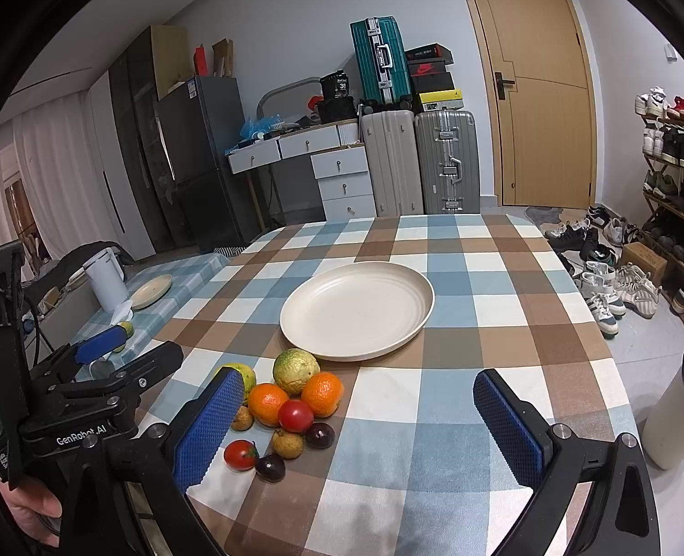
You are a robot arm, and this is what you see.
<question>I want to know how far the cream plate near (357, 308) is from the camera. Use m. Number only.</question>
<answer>0.40</answer>
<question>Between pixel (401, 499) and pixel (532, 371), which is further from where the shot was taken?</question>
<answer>pixel (532, 371)</answer>
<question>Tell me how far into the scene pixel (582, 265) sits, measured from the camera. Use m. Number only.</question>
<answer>1.04</answer>
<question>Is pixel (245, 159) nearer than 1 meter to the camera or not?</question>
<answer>no</answer>
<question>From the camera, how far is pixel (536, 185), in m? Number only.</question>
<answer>1.86</answer>
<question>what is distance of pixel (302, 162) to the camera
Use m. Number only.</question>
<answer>2.14</answer>
